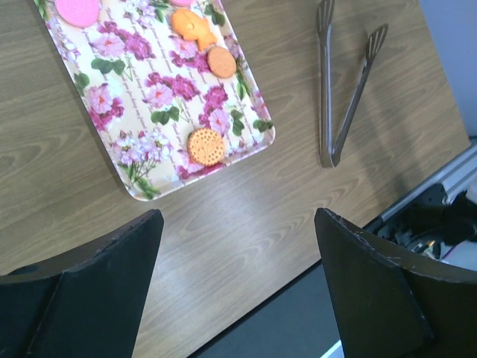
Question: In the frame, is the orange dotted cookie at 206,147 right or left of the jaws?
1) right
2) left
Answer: 2) left

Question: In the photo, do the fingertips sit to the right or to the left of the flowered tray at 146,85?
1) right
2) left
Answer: 1) right

